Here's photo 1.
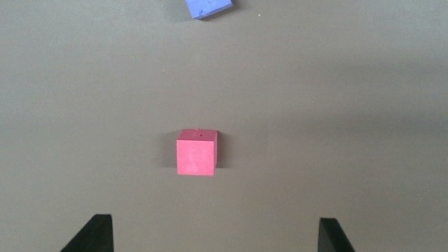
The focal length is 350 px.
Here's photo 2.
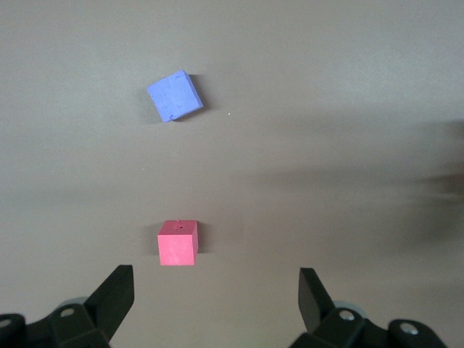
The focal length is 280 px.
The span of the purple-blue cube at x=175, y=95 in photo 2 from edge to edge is 65 mm.
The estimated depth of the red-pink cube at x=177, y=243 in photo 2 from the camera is 479 mm.
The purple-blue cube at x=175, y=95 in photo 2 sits 419 mm from the camera.
